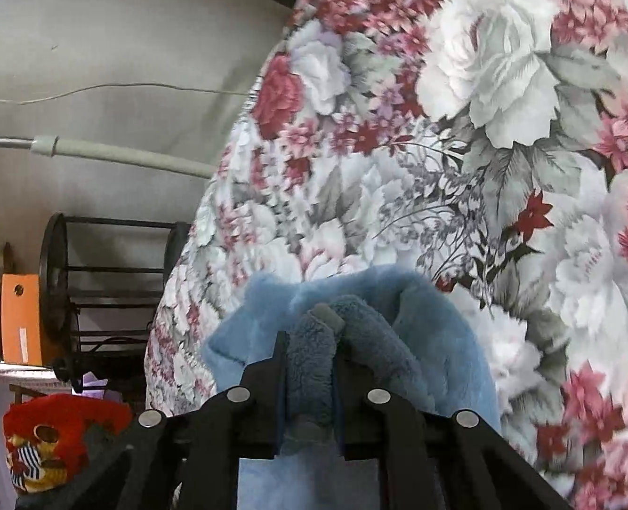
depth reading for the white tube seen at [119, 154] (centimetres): 42.2
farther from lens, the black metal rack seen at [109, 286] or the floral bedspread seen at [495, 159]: black metal rack
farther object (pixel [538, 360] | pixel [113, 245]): pixel [113, 245]
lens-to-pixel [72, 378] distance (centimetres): 72.3
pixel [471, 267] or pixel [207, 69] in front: pixel [471, 267]
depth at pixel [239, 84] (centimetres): 59.7
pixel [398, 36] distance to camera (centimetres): 12.8
